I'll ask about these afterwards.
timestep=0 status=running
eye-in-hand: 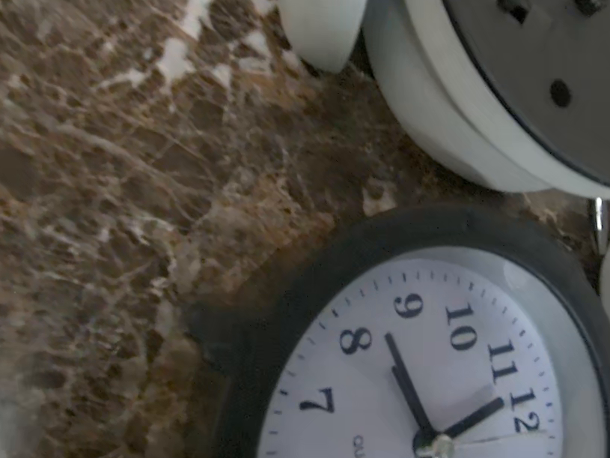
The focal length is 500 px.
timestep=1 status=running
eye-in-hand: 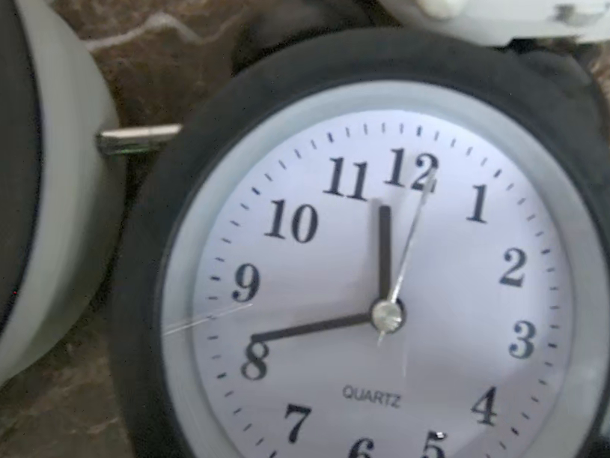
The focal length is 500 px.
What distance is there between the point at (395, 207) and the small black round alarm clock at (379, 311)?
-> 20 mm
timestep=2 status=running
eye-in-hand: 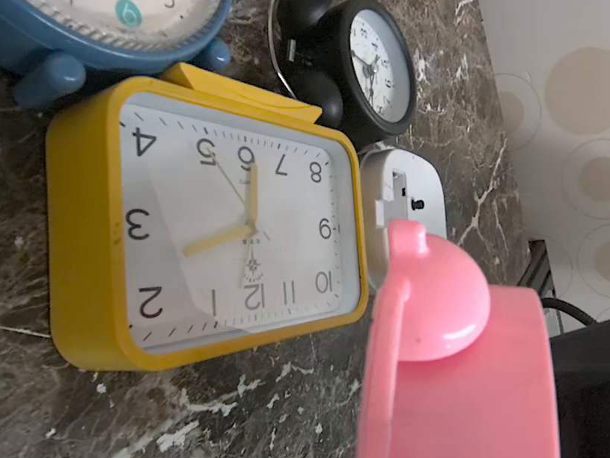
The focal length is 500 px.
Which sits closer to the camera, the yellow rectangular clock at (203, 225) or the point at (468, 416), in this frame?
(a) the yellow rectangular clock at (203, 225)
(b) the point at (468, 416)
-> (b) the point at (468, 416)
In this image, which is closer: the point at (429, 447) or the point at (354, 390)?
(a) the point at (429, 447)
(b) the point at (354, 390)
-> (a) the point at (429, 447)
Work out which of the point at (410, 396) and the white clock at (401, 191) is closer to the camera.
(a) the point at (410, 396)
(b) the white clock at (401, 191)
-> (a) the point at (410, 396)
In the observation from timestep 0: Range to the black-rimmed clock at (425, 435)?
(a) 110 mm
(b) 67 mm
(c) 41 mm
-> (a) 110 mm
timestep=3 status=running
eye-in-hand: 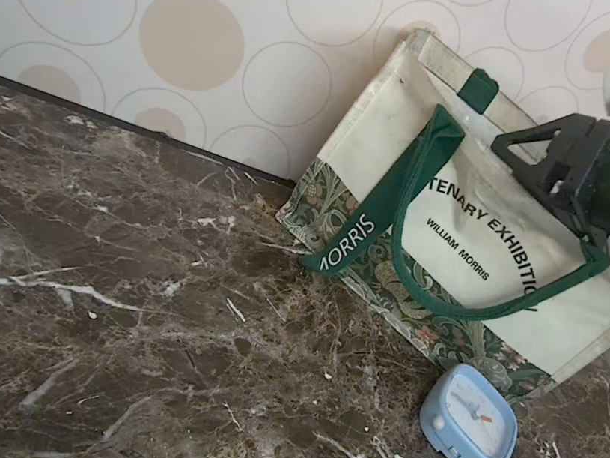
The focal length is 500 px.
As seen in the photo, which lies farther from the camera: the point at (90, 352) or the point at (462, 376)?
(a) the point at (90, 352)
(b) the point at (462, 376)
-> (b) the point at (462, 376)
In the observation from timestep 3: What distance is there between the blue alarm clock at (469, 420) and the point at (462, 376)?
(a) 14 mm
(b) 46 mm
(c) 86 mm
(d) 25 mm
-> (b) 46 mm
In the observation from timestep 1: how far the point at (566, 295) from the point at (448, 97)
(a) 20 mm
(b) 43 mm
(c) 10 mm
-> (b) 43 mm
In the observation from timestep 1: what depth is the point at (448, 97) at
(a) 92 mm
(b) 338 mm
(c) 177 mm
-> (a) 92 mm
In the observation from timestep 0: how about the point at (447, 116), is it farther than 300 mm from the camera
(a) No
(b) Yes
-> (a) No
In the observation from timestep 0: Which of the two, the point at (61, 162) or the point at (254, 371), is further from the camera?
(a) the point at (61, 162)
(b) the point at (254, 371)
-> (a) the point at (61, 162)
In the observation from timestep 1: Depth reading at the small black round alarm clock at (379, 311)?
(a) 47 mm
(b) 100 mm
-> (b) 100 mm
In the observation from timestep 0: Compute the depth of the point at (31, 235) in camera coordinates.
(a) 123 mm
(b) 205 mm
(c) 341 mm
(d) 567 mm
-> (a) 123 mm
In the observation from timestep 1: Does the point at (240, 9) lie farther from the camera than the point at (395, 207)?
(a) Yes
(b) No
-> (a) Yes
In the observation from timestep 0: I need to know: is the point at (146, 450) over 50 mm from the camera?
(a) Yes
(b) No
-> (a) Yes
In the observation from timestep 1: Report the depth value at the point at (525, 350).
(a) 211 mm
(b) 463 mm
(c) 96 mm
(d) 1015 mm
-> (c) 96 mm
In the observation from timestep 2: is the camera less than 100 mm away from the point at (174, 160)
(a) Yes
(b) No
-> (b) No
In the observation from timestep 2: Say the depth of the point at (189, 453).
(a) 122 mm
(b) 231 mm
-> (b) 231 mm
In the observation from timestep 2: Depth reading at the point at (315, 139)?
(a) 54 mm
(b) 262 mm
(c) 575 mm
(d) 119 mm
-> (b) 262 mm
